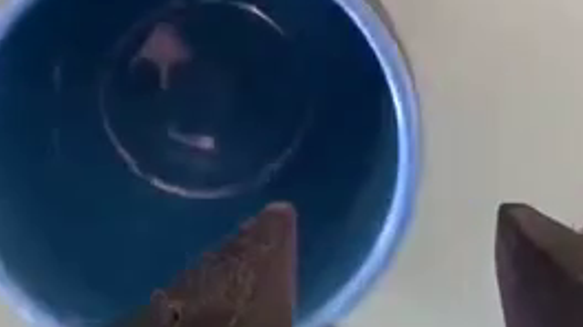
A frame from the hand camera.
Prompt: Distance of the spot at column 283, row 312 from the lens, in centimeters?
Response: 9.0 centimeters

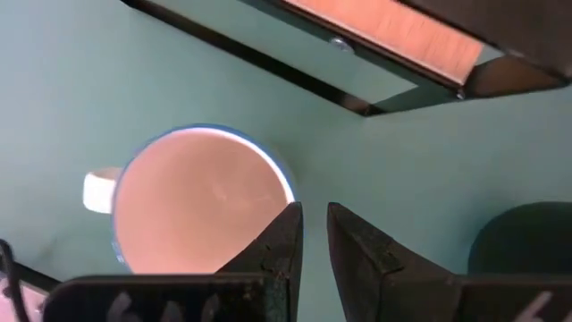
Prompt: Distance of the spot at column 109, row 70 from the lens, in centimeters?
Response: 22.7 centimeters

